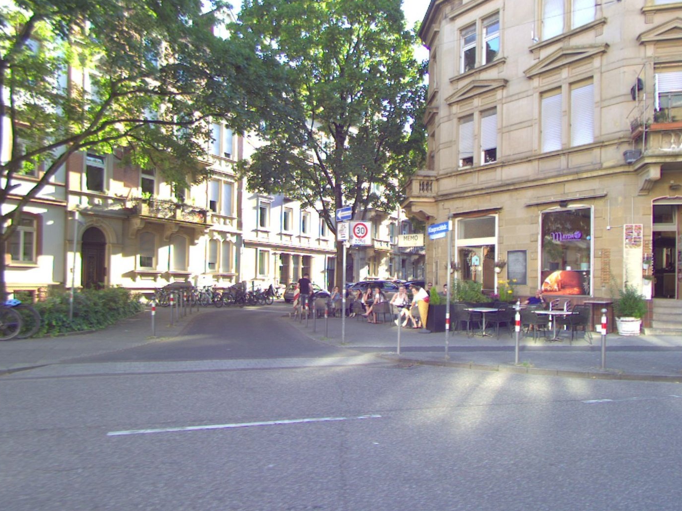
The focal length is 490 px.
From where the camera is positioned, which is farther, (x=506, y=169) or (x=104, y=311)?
(x=506, y=169)

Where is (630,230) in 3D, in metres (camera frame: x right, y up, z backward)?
(8.49, 0.71, -14.38)

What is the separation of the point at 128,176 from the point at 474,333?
21084mm

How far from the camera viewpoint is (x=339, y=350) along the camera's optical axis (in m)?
11.1

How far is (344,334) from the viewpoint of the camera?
13.1 meters

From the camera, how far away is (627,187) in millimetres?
14504

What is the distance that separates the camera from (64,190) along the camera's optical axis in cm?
2356

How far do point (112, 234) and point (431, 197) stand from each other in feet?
54.5

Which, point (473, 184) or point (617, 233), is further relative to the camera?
point (473, 184)

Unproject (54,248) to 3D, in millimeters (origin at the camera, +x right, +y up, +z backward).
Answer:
(-13660, 323, -23119)

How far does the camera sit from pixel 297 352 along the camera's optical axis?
10.2 metres

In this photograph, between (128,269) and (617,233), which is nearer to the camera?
(617,233)

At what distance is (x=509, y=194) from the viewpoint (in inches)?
684

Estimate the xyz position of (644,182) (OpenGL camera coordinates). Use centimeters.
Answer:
(868, 200, -1411)

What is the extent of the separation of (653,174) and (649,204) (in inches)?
171

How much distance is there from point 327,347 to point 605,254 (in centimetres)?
933

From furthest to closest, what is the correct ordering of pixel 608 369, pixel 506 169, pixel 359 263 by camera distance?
pixel 359 263 → pixel 506 169 → pixel 608 369

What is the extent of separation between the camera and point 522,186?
17.0 metres

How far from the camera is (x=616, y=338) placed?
12171mm

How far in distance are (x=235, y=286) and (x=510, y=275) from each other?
53.4 feet

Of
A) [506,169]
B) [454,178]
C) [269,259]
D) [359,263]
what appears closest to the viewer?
[506,169]

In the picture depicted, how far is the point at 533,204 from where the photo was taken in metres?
16.7

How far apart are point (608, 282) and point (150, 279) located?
22764mm
